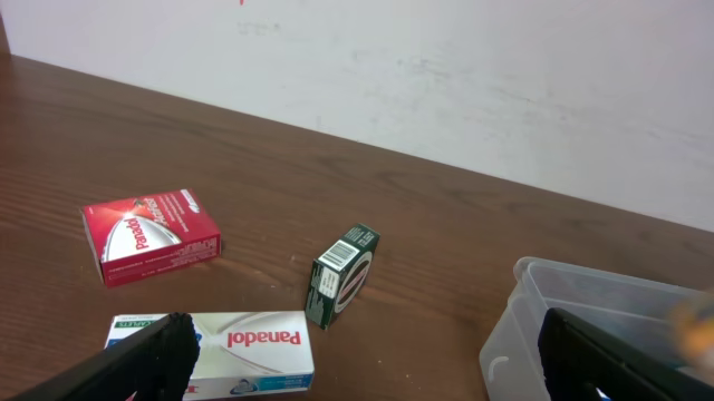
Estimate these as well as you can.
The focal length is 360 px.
Given the red box near <152, 232> and the white box near <257, 354>, the object closer to the gripper's fingertips is the white box.
The container near <626, 304> and the small green box near <340, 267> differ in distance from the gripper's fingertips, and the farther object is the container.
